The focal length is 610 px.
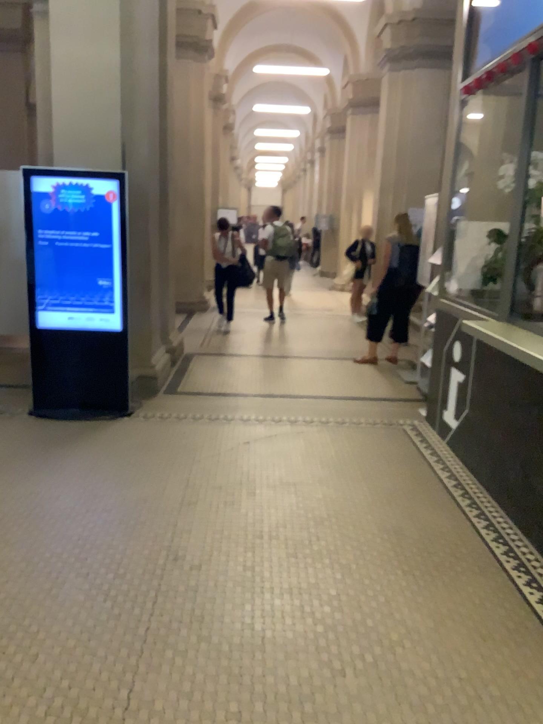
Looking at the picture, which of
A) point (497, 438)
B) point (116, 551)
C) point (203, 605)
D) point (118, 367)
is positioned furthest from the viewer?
point (118, 367)

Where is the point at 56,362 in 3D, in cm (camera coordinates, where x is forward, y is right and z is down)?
(446, -156, 6)

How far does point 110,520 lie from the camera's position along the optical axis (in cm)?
305

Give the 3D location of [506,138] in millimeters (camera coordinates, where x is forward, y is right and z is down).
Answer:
(3832, 1484, -1355)

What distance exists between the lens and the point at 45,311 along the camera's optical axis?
4578 mm

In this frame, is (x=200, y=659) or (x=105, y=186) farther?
(x=105, y=186)

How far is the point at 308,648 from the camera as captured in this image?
2.19 m

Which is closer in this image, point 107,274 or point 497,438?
point 497,438

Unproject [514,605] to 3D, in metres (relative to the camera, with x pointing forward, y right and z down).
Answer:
(2.48, 1.00, 1.02)

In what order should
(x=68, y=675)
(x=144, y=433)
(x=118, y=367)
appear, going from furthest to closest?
1. (x=118, y=367)
2. (x=144, y=433)
3. (x=68, y=675)

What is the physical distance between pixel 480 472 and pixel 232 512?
1.50m

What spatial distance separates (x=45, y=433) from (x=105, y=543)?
1.66 m

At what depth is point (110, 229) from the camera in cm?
453

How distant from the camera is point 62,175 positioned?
14.5ft

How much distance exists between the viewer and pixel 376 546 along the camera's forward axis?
9.52 feet

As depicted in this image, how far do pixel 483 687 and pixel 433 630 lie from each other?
0.98 ft

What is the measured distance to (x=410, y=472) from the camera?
12.4 feet

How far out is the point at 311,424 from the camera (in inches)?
181

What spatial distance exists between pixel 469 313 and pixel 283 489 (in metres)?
1.53

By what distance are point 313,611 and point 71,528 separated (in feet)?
4.19

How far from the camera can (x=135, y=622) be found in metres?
2.30

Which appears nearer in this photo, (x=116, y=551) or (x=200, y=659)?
(x=200, y=659)

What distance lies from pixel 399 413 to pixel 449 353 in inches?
35.8
